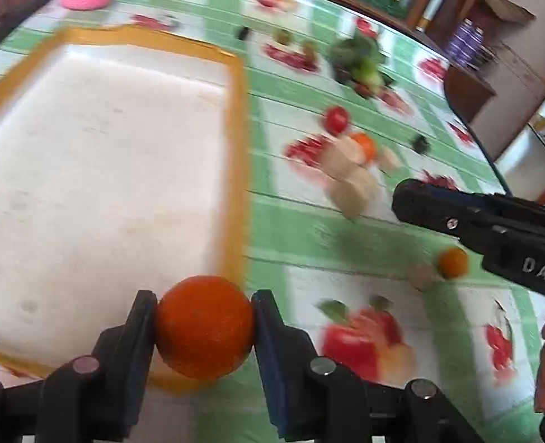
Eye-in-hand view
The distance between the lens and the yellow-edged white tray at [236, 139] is 25 cm.
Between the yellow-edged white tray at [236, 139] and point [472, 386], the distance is 29 cm.
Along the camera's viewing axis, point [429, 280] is 29 cm out.
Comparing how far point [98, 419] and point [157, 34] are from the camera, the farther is point [157, 34].
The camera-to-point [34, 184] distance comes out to 18 cm.
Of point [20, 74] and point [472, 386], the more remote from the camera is point [472, 386].
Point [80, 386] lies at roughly 6 cm from the camera.
